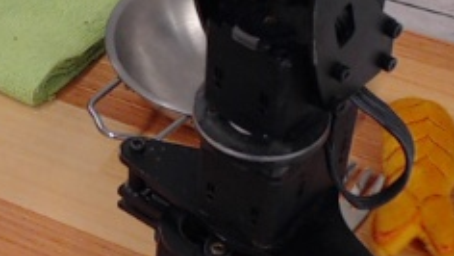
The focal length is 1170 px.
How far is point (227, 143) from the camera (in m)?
0.330
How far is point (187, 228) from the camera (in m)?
0.386
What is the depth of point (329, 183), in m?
0.375
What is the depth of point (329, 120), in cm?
34.8
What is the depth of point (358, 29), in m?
0.310
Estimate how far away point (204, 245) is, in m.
0.389
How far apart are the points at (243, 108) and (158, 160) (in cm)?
6.6
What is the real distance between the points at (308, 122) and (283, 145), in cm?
1.2
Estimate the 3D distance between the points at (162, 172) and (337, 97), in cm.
8.1
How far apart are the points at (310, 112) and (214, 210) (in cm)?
5.0
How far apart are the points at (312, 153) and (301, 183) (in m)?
0.023
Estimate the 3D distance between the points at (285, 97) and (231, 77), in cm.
1.8
